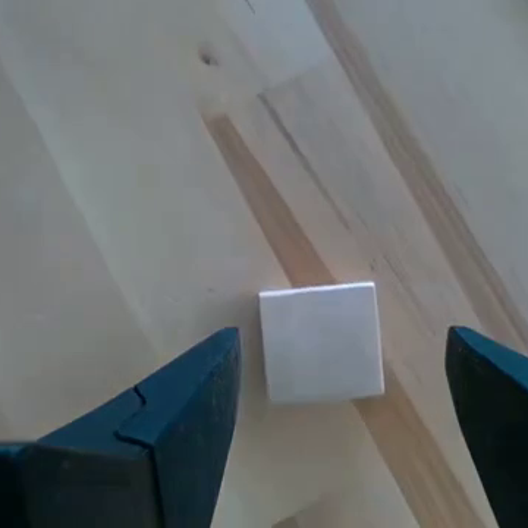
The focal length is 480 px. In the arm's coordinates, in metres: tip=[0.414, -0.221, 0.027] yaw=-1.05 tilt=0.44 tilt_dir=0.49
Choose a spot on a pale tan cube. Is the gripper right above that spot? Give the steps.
Pale tan cube: pixel (321, 342)
Where the gripper would land: (340, 338)
Error right in the picture ≈ -0.005 m
Error up in the picture ≈ -0.001 m
Picture right, in the arm's axes = (cos(yaw), sin(yaw)) = (cos(-1.05), sin(-1.05)) = (0.498, -0.867)
Picture up, in the arm's axes = (-sin(yaw), cos(yaw)) = (0.867, 0.498)
Move = error right × picture right + error up × picture up = -0.005 × (0.498, -0.867) + (-0.001) × (0.867, 0.498) = (-0.003, 0.004) m
Target = tip + move = (0.414, -0.221) + (-0.003, 0.004) = (0.411, -0.217) m
Distance to move = √((-0.003)² + 0.004²) = 0.005 m
Lined up (within 0.02 m)? 0.005 < 0.02, so yes
